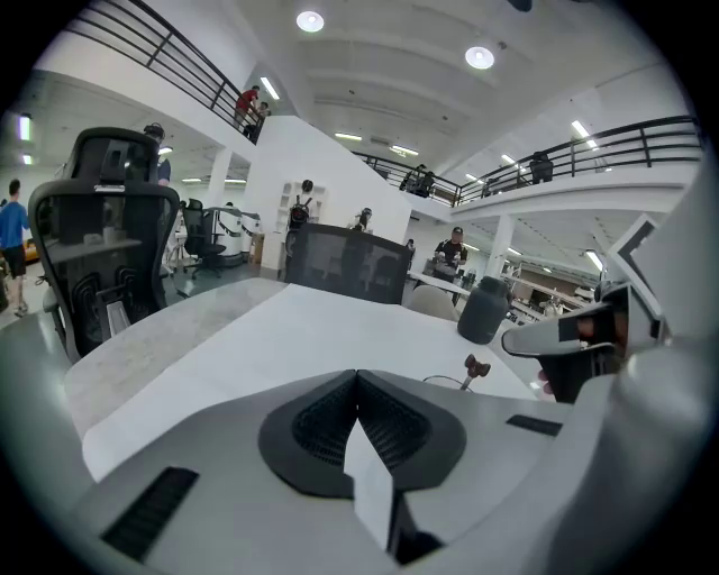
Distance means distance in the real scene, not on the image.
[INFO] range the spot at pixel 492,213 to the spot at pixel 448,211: 1.50 metres.
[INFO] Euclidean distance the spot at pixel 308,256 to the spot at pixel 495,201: 3.91 metres.
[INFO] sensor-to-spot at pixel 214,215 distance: 2.09 metres.
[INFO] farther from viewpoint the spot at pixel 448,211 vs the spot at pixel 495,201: The spot at pixel 448,211.
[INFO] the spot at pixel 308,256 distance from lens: 0.63 metres.
